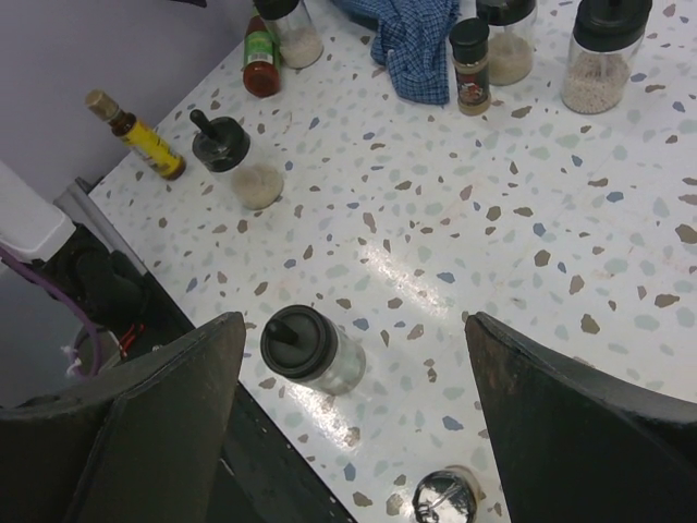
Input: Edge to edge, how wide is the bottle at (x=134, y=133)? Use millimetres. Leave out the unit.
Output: 34
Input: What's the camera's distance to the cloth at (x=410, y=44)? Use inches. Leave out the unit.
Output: 21.1
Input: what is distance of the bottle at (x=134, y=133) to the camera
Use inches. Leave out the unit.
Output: 21.7
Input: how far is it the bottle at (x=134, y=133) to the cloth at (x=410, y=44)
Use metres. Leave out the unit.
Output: 0.372
